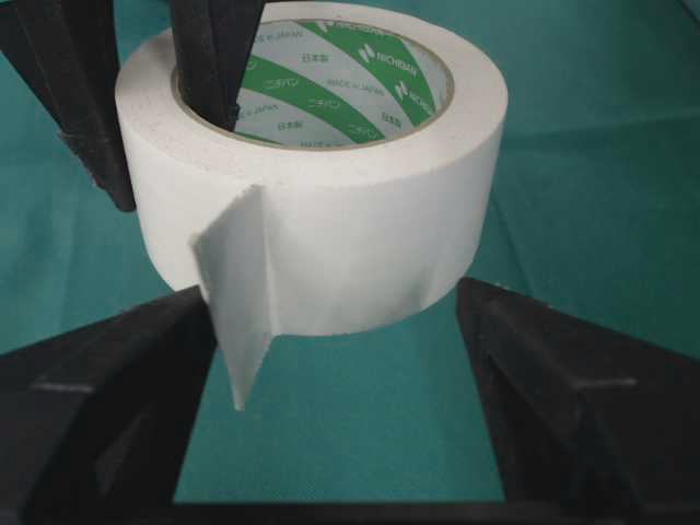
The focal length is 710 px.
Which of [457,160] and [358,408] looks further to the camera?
[358,408]

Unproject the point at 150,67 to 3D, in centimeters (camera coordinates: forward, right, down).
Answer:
(20.3, -5.6, -5.9)

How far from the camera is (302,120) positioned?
270 mm

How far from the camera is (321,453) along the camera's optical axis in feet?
1.025

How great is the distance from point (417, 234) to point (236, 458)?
17.2cm

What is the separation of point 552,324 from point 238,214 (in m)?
0.067

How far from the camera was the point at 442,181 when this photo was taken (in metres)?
0.175

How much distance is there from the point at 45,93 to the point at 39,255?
0.221m

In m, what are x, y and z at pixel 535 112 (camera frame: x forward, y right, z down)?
(0.486, 0.129, -0.110)

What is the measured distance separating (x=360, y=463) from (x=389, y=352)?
0.198 ft

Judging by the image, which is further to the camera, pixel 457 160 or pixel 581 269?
pixel 581 269

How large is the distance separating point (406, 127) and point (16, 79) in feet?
1.251

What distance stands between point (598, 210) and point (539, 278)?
0.229 ft

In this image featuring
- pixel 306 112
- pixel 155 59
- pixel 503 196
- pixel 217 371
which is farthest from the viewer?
pixel 503 196

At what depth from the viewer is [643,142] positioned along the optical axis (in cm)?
46.1

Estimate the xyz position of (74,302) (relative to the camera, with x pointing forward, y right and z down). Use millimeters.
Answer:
(372, -142, 15)

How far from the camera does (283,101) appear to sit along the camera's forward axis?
0.868 feet

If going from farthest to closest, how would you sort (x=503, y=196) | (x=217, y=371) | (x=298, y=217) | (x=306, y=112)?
1. (x=503, y=196)
2. (x=217, y=371)
3. (x=306, y=112)
4. (x=298, y=217)

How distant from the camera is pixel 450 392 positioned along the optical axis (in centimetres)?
33.2

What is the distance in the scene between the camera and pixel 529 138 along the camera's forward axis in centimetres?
46.6

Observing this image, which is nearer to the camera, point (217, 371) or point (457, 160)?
point (457, 160)

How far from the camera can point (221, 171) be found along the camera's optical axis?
6.45 inches

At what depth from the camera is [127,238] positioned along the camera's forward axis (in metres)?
0.403
